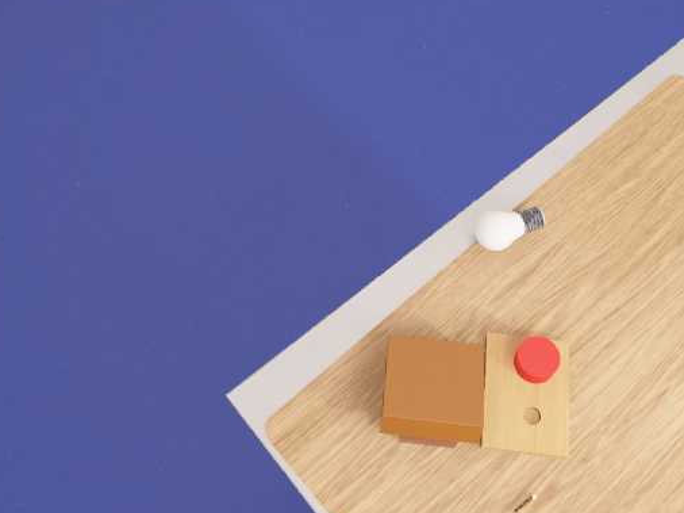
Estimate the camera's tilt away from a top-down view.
about 23°
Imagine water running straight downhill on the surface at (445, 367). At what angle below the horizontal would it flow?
about 16°
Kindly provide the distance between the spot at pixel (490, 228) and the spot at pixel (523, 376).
about 15.9 centimeters
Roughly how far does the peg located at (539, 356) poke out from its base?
about 2.3 centimeters
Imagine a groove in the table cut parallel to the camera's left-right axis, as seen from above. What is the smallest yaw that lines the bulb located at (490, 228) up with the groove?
about 18°
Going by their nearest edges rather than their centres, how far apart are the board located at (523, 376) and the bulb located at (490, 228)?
about 9.1 centimeters
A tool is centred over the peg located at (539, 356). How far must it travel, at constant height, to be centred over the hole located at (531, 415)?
about 5.4 centimeters
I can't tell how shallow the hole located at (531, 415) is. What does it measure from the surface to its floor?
about 0.7 centimeters
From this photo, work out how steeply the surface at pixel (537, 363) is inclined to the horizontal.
about 0°
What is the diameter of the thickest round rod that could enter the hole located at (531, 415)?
about 1.8 centimeters
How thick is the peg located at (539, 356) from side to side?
about 4.3 centimeters
